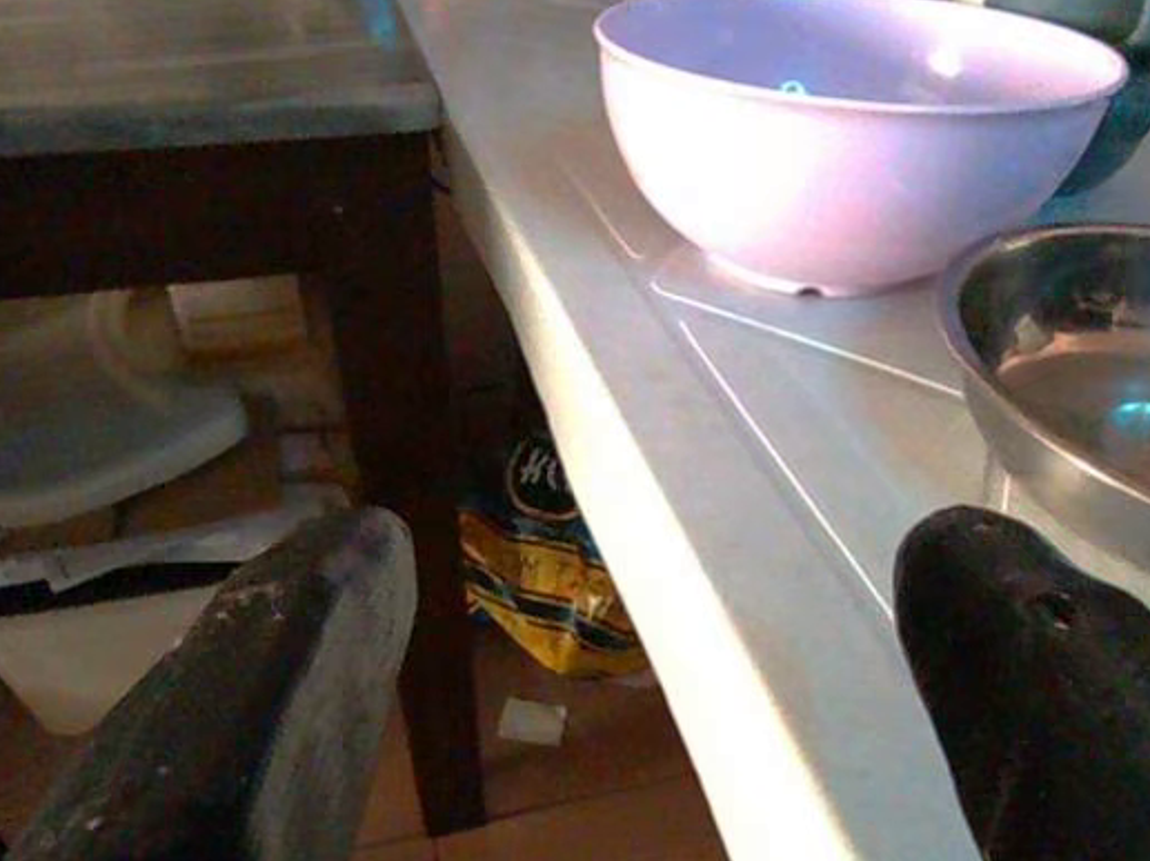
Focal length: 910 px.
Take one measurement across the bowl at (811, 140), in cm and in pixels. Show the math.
Actual size ≈ 12.8 cm
Endpoints: (613, 129), (1082, 156)
Size in pixels = √((1082 − 613)² + (156 − 129)²) = 470 px
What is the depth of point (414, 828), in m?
0.834
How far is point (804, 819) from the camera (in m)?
0.144
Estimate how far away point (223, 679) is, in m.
0.065
